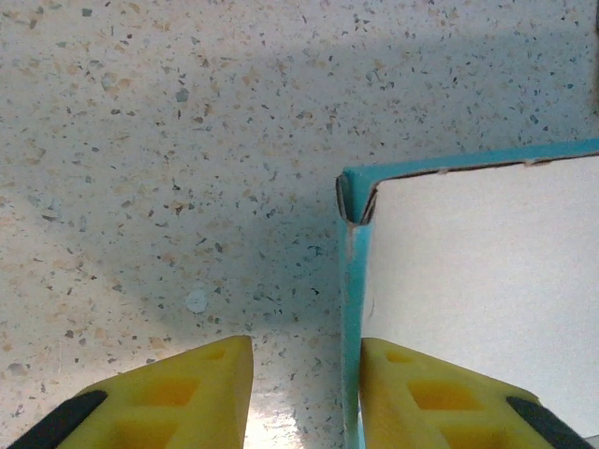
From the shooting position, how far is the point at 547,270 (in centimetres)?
14.9

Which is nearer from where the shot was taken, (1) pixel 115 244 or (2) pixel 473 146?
(1) pixel 115 244

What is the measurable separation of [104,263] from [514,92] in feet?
0.60

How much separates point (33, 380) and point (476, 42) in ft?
0.69

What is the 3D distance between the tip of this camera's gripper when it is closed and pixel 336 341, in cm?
4.8

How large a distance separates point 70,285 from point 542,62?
0.22 metres

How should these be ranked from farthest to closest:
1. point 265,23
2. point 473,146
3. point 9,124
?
point 473,146 → point 265,23 → point 9,124

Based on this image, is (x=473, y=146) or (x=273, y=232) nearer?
(x=273, y=232)

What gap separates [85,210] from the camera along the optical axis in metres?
0.12

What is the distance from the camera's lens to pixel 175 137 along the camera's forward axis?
0.12 metres

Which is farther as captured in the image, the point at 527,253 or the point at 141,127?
the point at 527,253

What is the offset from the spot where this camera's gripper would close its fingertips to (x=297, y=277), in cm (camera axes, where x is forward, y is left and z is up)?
(4.2, 0.2, 1.5)

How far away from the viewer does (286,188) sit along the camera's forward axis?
13.5 centimetres

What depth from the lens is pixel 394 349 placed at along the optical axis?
0.08 m

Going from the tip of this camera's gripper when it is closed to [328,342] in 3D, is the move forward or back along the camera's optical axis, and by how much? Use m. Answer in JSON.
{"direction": "forward", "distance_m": 0.044}

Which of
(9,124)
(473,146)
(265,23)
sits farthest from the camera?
(473,146)

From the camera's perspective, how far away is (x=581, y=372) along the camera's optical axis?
0.531ft

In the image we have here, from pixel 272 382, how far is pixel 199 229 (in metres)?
0.06

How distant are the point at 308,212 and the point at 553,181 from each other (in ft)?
0.32

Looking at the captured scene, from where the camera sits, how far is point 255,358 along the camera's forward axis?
0.427 ft

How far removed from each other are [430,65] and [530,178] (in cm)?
6.1

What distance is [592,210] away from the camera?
0.487 ft

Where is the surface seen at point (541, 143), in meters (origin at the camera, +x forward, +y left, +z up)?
(0.167, -0.112, 0.037)

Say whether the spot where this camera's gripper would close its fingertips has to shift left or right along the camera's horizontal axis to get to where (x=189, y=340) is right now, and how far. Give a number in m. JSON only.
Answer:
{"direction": "left", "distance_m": 0.039}

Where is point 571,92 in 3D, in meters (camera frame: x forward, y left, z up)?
(0.172, -0.130, 0.063)

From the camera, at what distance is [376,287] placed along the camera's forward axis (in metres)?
0.13

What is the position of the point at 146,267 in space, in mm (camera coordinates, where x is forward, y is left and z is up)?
(121, 51, -14)
